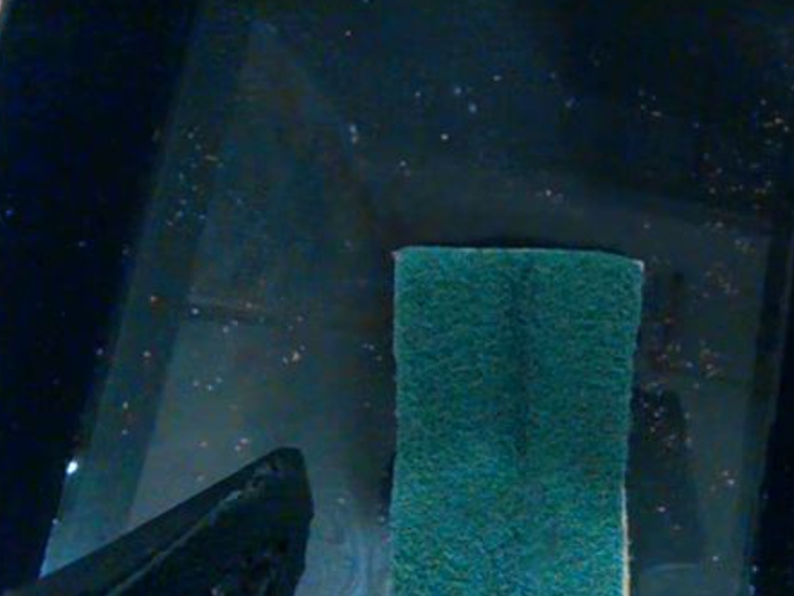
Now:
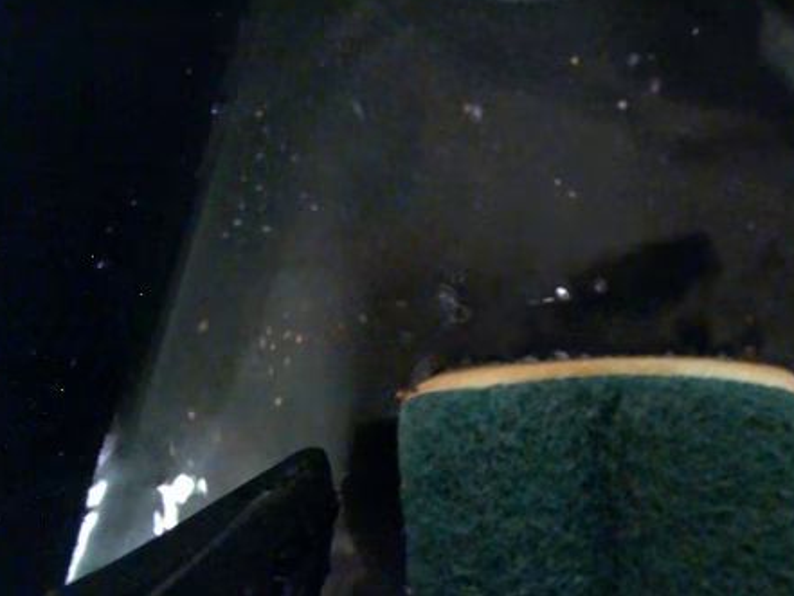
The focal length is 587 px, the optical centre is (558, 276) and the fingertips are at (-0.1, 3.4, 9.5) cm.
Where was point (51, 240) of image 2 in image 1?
[52, 227]
